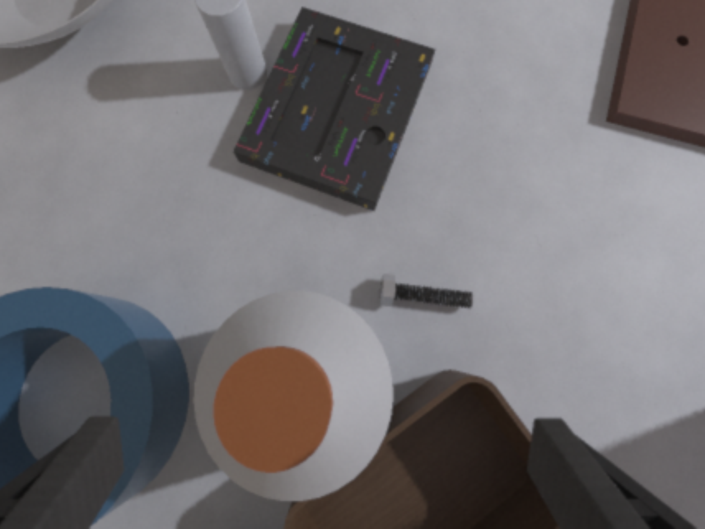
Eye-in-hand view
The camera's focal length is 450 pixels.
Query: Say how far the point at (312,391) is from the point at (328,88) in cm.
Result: 21 centimeters
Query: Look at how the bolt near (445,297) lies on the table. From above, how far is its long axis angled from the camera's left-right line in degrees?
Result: 7 deg
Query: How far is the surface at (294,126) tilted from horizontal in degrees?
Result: 0 deg
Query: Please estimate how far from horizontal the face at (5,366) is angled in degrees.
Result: 90 deg
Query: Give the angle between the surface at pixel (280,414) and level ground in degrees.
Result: 0 deg
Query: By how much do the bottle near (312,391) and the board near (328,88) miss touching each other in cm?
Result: 6 centimeters
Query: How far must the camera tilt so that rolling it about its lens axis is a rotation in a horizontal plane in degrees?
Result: 10 deg
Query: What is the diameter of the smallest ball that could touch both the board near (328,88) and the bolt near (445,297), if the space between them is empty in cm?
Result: 4 centimeters
